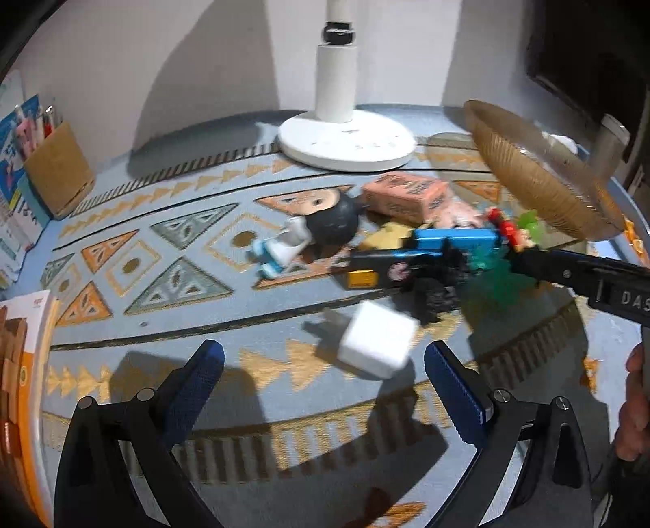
what is distance of the point at [198, 370] to the camera
A rough figure will do. 8 cm
Going by depth from the camera, is the point at [330, 227] the nearer one relative to the point at [474, 85]? Yes
depth from camera for the point at [235, 358]
A rough figure will do. 12 cm
The point at [407, 131] and the point at [448, 301]: which of them is farther from the lens? The point at [407, 131]
